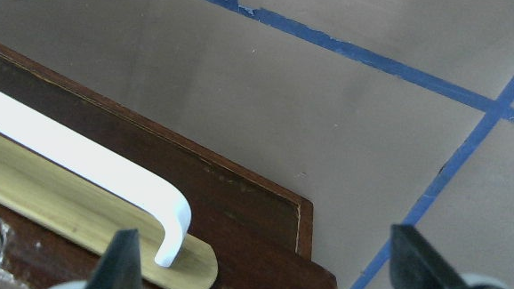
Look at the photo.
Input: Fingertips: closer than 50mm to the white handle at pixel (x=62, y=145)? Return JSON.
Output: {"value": false}
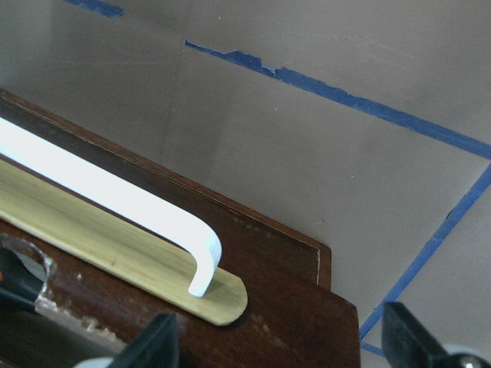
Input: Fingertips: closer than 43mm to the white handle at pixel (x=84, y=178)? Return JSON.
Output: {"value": false}
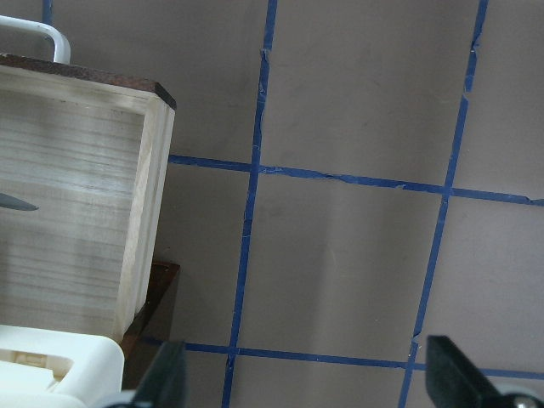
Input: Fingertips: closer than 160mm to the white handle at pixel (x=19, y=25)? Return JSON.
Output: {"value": false}
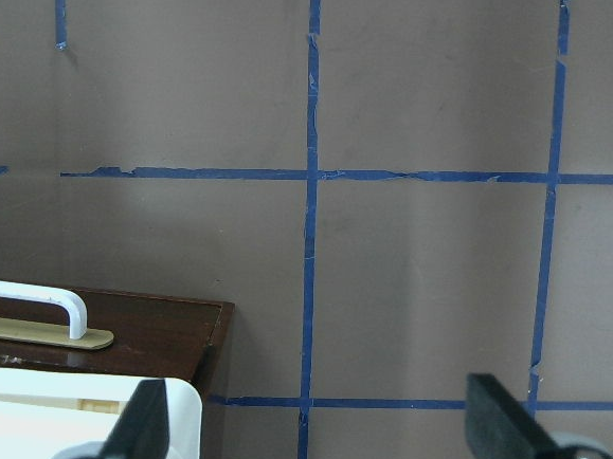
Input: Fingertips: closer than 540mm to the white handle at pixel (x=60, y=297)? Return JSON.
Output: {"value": true}
